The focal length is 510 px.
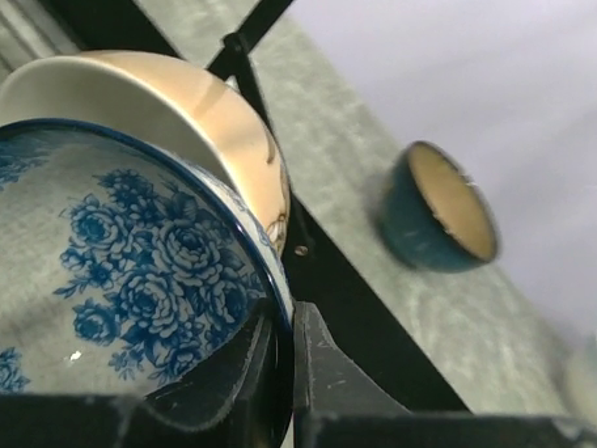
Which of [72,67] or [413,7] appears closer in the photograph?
[72,67]

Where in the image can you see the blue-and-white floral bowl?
[89,266]

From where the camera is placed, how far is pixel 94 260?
0.538ft

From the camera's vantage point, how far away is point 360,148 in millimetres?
529

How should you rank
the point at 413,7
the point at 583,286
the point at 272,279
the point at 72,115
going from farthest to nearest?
the point at 583,286
the point at 413,7
the point at 72,115
the point at 272,279

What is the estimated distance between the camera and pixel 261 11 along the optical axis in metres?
0.248

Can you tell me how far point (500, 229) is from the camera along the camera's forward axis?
2.066 feet

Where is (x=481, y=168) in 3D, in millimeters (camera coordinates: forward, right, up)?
(607, 217, 66)

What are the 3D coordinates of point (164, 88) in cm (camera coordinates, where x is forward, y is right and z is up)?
(16.4, -4.2, 4.2)

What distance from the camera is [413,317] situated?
0.422 m

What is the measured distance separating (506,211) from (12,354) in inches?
22.59

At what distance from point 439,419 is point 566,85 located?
1.962ft

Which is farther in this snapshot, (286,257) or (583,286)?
(583,286)

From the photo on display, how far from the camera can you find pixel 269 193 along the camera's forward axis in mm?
177

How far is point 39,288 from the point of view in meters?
0.164

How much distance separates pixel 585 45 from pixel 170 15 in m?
0.407

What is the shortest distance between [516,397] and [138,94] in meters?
0.450

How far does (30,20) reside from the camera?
1.024ft
